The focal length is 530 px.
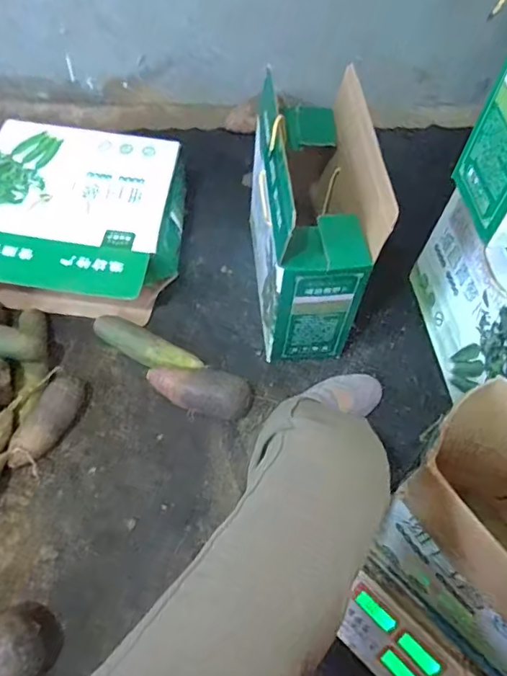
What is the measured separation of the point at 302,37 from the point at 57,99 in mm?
582

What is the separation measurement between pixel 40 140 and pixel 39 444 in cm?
57.4

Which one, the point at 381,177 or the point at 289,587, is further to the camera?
the point at 381,177

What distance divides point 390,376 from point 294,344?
199mm

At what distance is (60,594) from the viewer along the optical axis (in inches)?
28.67

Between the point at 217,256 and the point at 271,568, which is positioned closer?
the point at 271,568

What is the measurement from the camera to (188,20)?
3.689ft

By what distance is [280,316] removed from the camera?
0.842m

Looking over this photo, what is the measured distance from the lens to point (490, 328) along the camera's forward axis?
0.808 m

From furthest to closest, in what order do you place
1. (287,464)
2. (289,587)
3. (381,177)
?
(381,177), (287,464), (289,587)

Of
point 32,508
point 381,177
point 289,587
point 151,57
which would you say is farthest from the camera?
point 151,57

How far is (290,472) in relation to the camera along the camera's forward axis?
434 millimetres

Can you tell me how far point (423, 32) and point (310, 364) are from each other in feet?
2.458

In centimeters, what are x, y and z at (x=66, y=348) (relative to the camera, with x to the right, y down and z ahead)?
(-33.6, 1.9, 94.9)

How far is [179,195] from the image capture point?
3.293 ft

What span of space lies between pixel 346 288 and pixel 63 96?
89.6cm

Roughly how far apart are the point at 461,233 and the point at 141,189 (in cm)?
56.5

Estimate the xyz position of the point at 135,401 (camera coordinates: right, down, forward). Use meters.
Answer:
(-0.200, 0.108, 0.896)

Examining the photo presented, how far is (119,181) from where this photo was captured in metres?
0.972

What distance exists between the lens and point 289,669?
38.4 centimetres

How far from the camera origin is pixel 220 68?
1198 millimetres

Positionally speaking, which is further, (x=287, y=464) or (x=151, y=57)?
(x=151, y=57)

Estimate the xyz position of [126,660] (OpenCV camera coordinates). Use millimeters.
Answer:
(-94, 239, 391)
